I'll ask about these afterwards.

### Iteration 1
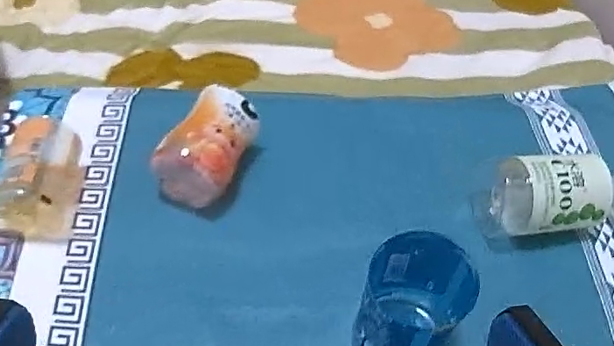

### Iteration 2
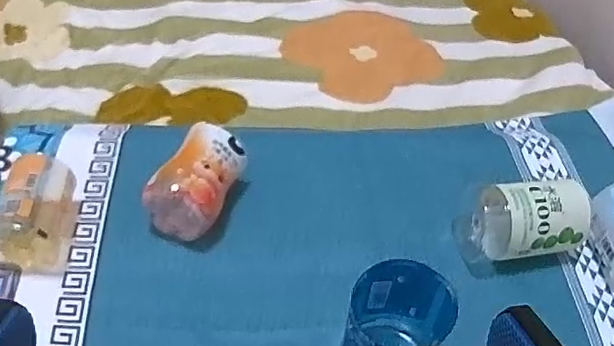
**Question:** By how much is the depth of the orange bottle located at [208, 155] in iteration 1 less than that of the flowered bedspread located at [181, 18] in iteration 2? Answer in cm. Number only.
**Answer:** 63.5

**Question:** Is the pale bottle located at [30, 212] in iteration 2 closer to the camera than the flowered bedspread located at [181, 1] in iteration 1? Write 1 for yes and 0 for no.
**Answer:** 1

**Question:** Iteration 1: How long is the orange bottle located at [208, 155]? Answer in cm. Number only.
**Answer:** 9.8

